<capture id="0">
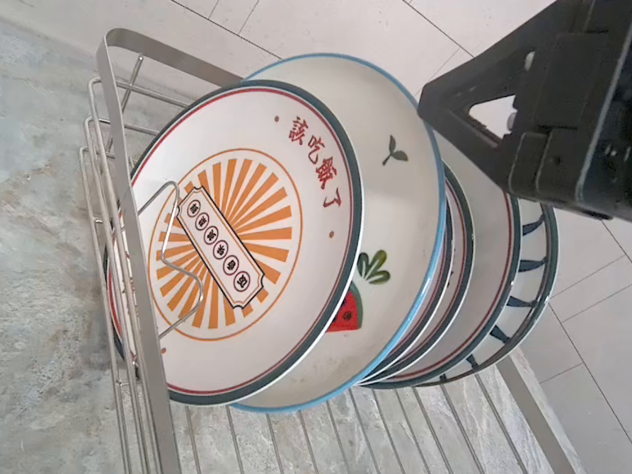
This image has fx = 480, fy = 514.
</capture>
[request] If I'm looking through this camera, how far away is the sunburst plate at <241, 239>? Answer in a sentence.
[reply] Its depth is about 27.3 centimetres.
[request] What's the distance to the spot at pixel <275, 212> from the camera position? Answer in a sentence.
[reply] The camera is 26.7 centimetres from the spot at pixel <275, 212>.
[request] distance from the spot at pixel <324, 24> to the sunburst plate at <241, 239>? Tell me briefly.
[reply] Around 35.7 centimetres, point to point.
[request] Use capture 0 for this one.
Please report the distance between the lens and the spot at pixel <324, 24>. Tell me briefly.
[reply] Around 54.3 centimetres.
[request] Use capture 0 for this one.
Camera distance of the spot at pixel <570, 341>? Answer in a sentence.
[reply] It's roughly 74.3 centimetres from the lens.
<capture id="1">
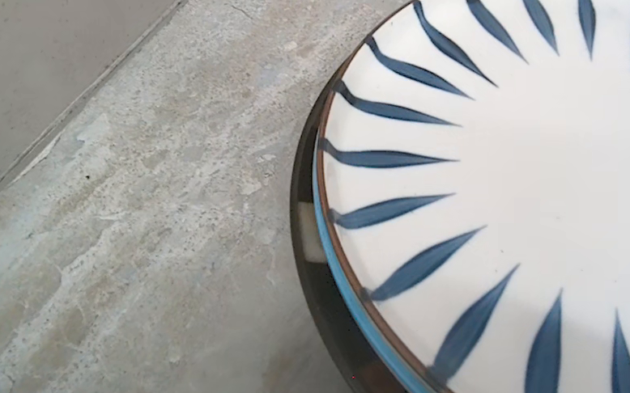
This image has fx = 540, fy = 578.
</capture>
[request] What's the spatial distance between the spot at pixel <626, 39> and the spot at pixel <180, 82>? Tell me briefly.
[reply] 21.0 centimetres or so.
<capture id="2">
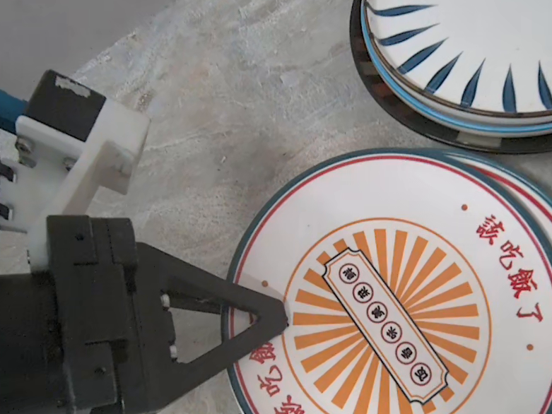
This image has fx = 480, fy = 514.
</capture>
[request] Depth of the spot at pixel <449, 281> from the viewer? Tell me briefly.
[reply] Somewhere near 24.8 centimetres.
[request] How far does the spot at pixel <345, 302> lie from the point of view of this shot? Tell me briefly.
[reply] Around 25.9 centimetres.
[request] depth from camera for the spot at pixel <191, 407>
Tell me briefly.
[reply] Maybe 28.8 centimetres.
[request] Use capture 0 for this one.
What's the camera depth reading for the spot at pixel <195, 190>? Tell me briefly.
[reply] Depth: 30.0 centimetres.
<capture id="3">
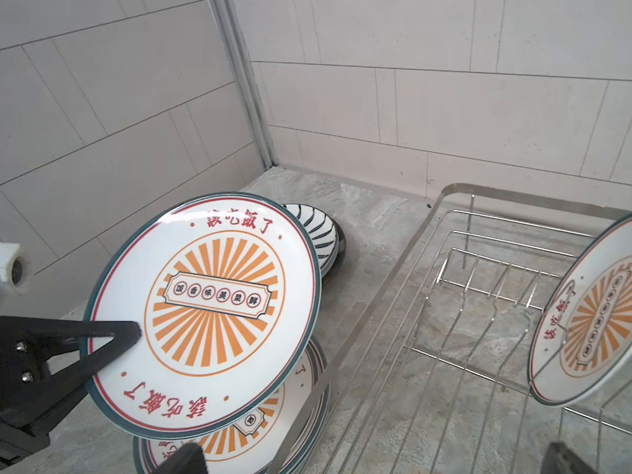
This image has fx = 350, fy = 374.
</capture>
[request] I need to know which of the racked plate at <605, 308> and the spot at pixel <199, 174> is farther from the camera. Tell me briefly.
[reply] Farther: the spot at pixel <199, 174>
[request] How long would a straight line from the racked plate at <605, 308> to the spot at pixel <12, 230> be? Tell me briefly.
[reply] ~74.5 centimetres
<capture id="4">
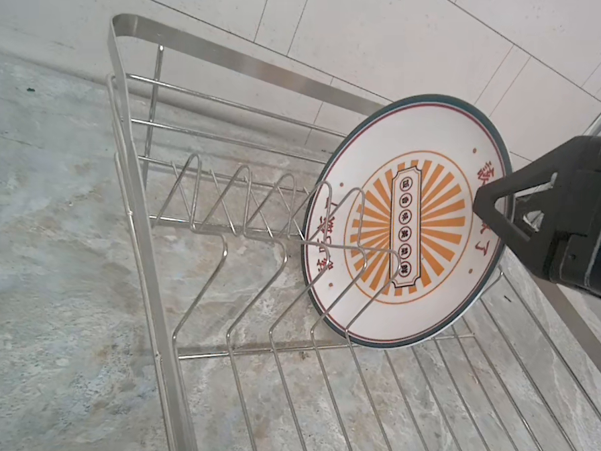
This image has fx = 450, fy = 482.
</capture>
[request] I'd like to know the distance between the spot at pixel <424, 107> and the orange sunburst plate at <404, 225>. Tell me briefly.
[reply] Roughly 8.5 centimetres.
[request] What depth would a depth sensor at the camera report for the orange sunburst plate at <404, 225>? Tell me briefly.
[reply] 33.2 centimetres or so.
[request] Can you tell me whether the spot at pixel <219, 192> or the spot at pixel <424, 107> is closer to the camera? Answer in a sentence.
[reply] The spot at pixel <424, 107> is the nearer one.
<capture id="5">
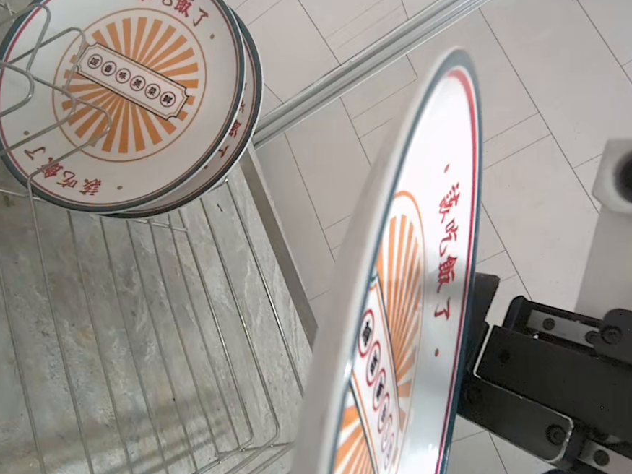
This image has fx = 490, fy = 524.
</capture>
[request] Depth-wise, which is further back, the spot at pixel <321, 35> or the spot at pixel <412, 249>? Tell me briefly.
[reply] Farther: the spot at pixel <321, 35>
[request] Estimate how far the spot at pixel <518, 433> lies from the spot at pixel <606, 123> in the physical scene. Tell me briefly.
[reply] 66.2 centimetres
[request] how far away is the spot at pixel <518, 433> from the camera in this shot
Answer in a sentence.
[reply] It's 22.3 centimetres away.
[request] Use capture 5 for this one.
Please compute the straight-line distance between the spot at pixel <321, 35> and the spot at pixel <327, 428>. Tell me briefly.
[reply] approx 79.6 centimetres
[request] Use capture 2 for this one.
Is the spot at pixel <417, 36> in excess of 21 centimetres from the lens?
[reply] yes
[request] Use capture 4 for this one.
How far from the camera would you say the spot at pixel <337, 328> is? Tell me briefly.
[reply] Maybe 33.1 centimetres.
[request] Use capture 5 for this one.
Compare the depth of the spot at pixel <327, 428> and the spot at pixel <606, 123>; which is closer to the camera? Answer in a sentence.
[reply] The spot at pixel <327, 428> is in front.
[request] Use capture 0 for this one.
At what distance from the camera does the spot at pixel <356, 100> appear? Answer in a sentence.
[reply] The depth is 28.4 centimetres.
